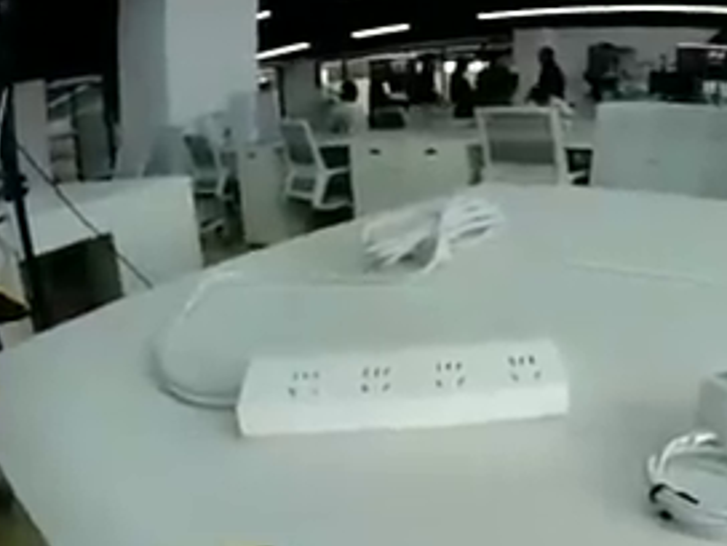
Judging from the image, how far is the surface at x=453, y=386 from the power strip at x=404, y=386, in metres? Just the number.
0.029

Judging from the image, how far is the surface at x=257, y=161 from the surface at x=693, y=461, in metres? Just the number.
3.918

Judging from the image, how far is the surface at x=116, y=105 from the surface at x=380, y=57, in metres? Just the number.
2.625

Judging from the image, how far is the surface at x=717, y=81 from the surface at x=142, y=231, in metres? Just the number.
4.530

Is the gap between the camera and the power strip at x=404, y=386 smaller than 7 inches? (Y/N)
N

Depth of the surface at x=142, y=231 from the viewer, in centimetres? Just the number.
211.6

